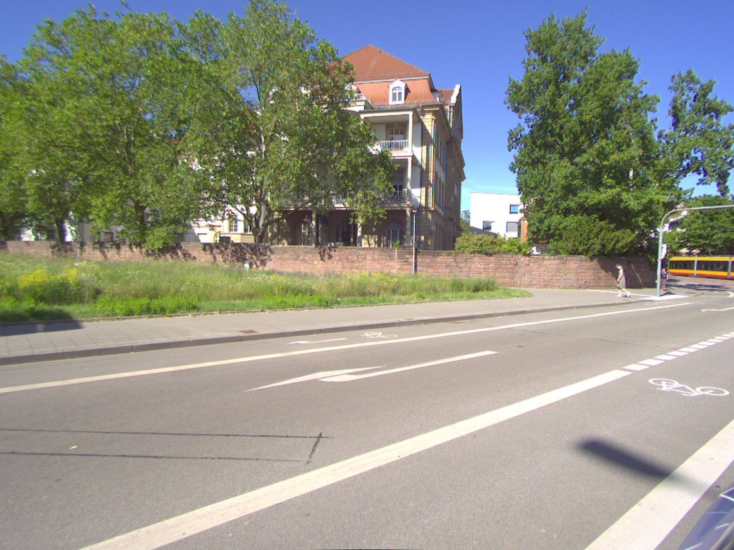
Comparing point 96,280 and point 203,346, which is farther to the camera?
point 96,280

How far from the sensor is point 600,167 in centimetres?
3313

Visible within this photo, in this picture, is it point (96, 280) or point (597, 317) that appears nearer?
point (96, 280)

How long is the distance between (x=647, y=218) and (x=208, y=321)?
32.5 meters

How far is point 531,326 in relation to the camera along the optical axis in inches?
476

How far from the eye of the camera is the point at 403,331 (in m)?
10.9

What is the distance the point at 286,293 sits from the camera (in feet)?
49.7

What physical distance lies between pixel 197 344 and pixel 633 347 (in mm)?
8539

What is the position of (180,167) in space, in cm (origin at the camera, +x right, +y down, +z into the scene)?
(-1146, -639, 2806)

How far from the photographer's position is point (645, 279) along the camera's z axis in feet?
118

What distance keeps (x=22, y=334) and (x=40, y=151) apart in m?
29.2

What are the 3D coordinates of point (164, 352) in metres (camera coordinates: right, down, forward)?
(-3.51, 1.30, 7.94)

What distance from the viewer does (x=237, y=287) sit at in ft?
47.8

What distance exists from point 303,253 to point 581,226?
64.5ft

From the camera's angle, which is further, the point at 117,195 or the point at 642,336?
the point at 117,195

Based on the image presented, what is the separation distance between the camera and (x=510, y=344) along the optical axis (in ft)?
29.8

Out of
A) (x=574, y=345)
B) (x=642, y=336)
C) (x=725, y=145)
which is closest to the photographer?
(x=574, y=345)

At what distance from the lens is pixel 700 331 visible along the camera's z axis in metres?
11.7

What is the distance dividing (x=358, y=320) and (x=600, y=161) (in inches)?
1083

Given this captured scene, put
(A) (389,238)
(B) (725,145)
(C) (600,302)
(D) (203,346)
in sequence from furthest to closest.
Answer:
(A) (389,238) > (B) (725,145) > (C) (600,302) > (D) (203,346)

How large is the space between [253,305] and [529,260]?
22.6 m

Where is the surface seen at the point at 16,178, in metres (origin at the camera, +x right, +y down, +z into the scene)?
(-26.13, -6.93, 34.01)

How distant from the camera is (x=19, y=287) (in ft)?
35.0
